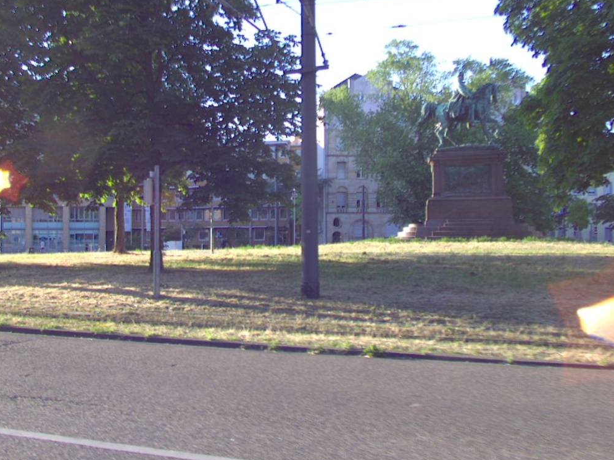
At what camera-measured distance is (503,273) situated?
1912cm

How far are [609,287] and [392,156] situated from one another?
45966mm

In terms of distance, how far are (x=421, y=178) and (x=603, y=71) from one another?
39.8 meters

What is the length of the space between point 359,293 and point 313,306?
6.45ft

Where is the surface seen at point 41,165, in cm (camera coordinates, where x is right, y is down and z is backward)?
(-1018, -241, -2246)

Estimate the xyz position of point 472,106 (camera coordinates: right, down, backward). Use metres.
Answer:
(10.32, -7.57, -40.92)

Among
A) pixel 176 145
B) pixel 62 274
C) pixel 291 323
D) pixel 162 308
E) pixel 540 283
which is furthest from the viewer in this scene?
pixel 62 274

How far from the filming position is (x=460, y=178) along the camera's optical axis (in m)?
40.8

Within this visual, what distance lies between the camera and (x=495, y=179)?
133 feet

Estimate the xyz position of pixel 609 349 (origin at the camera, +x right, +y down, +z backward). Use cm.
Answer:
(410, 160, -920)

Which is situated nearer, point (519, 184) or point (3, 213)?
point (3, 213)

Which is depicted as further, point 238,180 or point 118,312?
point 238,180

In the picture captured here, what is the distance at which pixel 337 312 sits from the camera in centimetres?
1286

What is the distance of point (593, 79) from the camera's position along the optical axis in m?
20.8

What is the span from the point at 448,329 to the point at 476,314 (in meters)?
1.46

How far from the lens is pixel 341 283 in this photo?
16589 mm

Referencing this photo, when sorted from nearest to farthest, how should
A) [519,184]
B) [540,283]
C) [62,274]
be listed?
[540,283] → [62,274] → [519,184]

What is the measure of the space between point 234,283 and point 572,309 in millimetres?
8092

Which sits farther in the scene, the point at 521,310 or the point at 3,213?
the point at 3,213

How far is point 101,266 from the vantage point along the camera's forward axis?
24.9m

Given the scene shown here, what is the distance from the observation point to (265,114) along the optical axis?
56.7ft

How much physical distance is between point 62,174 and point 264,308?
919 cm

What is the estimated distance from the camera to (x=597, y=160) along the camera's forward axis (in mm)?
20070
